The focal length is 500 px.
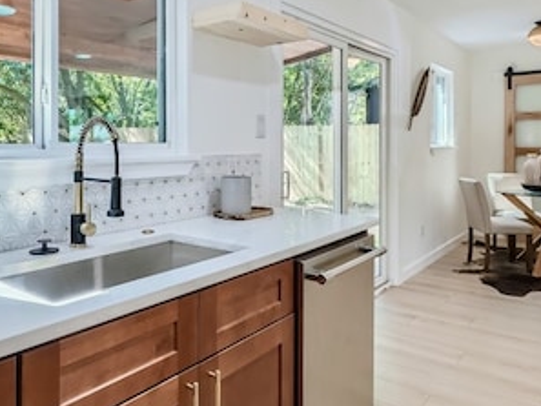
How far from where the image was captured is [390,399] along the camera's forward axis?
2.58m

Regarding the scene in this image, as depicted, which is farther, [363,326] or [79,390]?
[363,326]

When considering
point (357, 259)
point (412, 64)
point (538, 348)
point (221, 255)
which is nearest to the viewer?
point (221, 255)

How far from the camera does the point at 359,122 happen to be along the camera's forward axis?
396 centimetres

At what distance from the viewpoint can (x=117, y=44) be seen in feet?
6.15

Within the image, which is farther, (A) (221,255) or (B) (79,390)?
(A) (221,255)

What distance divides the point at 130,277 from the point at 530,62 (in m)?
6.02

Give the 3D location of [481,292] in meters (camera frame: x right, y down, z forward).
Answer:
(1.69, 0.69, 4.30)

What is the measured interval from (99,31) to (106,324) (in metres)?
1.20

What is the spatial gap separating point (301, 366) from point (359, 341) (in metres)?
0.43

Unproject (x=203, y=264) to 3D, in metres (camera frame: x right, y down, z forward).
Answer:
(-0.19, 0.16, 1.41)

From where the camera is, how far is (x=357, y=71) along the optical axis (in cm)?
387

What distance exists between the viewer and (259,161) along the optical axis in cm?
261

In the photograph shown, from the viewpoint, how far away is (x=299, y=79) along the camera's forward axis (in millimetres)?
3229

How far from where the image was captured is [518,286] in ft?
14.5

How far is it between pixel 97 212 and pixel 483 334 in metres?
2.66

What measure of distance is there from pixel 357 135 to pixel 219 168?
1.88 m

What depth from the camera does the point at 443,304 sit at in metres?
3.97

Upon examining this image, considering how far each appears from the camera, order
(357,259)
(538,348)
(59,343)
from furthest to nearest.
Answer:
(538,348) → (357,259) → (59,343)

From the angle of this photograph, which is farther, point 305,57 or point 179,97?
point 305,57

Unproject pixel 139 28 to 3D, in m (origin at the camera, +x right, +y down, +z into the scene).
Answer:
(-0.54, -0.72, 1.96)

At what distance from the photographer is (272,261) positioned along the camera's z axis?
1577 millimetres

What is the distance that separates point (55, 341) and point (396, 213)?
3.71m
